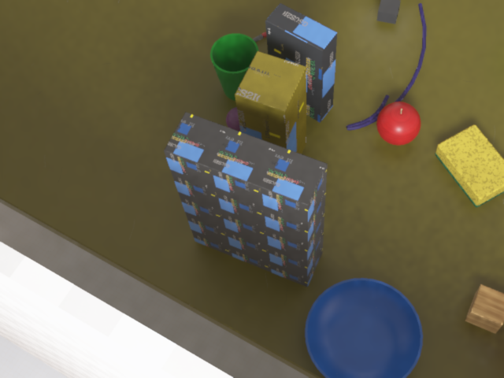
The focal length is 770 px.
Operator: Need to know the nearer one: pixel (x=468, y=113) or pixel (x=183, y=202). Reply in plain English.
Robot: Pixel (x=183, y=202) is the nearer one.
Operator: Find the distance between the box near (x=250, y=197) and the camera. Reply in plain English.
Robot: Depth: 0.864 metres.
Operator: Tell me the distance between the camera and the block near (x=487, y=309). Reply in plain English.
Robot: It's roughly 0.986 metres from the lens.
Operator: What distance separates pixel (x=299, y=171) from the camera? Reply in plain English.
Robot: 0.832 metres.
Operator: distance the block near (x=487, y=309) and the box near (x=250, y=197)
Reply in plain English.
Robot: About 0.357 metres apart.
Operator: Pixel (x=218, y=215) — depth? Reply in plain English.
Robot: Somewhere near 0.961 metres.
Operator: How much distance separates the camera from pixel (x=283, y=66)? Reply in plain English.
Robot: I'd say 0.977 metres.
